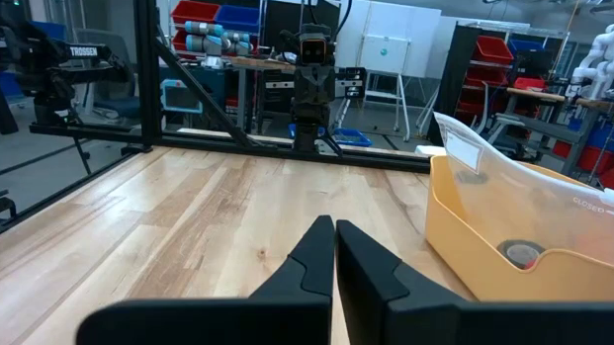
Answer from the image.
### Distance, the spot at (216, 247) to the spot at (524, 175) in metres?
0.34 metres

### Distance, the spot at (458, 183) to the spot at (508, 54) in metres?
4.43 metres

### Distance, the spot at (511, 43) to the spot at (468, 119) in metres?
1.14 metres

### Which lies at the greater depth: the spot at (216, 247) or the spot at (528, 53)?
the spot at (528, 53)

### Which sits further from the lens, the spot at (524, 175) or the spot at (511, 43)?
the spot at (511, 43)

